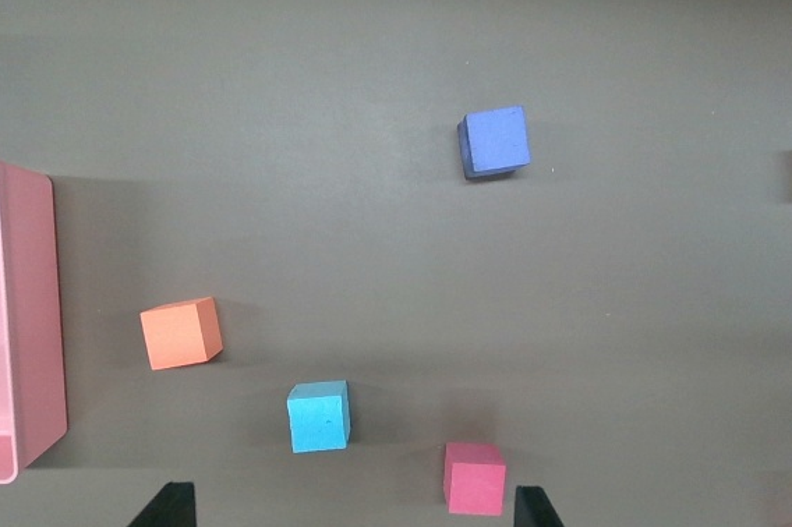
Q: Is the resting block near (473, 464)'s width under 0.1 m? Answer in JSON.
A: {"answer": true}
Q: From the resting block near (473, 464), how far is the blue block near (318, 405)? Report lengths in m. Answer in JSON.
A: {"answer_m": 0.179}
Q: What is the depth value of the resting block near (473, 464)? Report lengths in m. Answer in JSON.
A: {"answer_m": 0.583}
